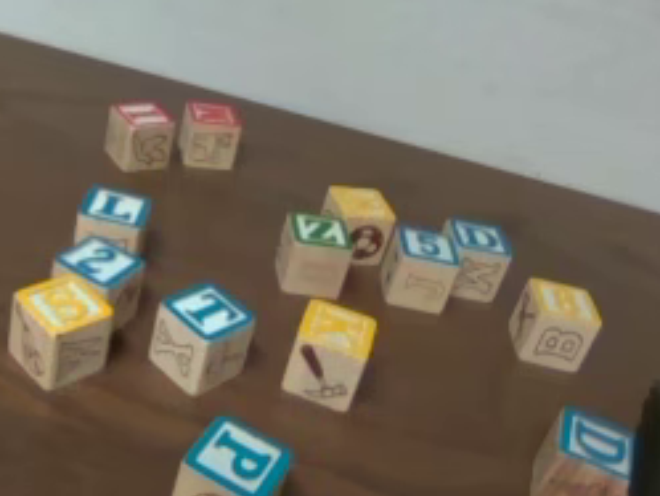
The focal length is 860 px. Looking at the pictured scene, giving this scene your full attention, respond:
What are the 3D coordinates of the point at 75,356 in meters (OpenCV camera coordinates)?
(-0.101, 0.043, 0.331)

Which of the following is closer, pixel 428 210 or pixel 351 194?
pixel 351 194

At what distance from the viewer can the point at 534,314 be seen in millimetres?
437

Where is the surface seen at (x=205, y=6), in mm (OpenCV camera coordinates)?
(-88, -170, 593)

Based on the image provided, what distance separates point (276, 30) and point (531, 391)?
12.11 inches

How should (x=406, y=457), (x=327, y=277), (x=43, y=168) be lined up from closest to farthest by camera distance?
(x=406, y=457)
(x=327, y=277)
(x=43, y=168)

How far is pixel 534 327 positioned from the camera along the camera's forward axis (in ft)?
1.432

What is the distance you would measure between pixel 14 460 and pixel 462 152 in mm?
420

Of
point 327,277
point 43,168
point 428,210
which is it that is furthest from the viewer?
point 428,210

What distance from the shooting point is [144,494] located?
1.007 ft

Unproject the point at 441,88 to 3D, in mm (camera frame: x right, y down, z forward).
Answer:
(75, -111, 613)

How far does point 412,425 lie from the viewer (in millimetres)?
382

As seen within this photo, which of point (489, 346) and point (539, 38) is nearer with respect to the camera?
point (489, 346)

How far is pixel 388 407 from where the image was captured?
0.387 meters

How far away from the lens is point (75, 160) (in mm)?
487

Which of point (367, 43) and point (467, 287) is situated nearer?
point (467, 287)

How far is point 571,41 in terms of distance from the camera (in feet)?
1.936

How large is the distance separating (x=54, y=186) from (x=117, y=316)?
12.5 cm

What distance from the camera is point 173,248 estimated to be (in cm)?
43.9

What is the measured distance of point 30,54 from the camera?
592mm

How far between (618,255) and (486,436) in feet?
0.745

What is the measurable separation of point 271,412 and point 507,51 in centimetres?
34.0

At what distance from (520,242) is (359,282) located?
135 millimetres
